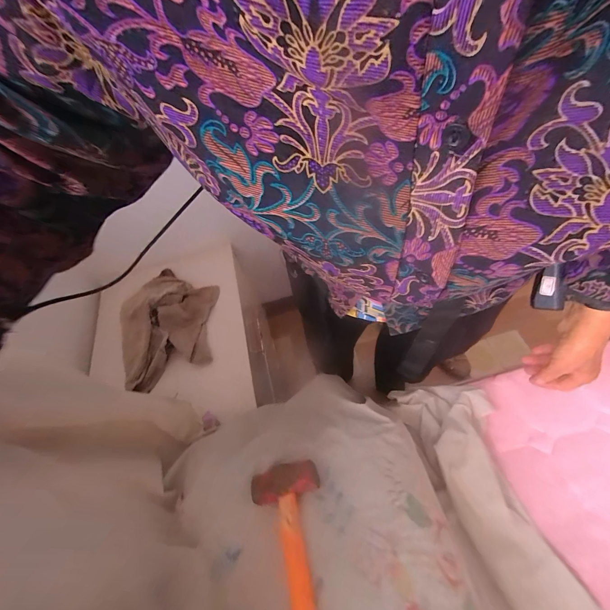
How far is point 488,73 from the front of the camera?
105mm

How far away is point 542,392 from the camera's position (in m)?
0.543

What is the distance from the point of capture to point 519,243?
144 mm

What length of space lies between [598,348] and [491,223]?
336mm

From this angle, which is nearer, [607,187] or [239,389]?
[607,187]

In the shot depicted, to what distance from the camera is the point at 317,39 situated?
0.114 metres

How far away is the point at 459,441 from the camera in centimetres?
49.9

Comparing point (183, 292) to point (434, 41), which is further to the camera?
point (183, 292)

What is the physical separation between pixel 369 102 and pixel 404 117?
0.057 feet

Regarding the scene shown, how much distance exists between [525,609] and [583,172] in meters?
0.600

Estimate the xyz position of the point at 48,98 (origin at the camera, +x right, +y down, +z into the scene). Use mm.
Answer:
(-154, -124, 172)

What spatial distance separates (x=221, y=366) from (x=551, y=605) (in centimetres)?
66.2

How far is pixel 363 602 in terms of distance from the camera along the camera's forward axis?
333 mm

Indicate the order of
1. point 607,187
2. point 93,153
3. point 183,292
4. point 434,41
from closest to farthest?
1. point 434,41
2. point 607,187
3. point 93,153
4. point 183,292

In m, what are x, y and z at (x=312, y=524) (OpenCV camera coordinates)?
(0.011, 0.293, 0.383)

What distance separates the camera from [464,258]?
161mm

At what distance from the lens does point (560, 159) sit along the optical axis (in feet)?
0.430

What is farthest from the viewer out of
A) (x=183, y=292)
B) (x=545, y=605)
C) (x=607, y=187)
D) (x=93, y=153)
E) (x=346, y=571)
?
(x=183, y=292)

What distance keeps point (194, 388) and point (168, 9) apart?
2.074 feet

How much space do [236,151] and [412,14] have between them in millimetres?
90

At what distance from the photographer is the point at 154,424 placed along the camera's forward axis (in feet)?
1.533

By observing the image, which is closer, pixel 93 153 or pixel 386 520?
pixel 93 153

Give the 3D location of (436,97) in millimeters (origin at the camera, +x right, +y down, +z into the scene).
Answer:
(55, -86, 119)
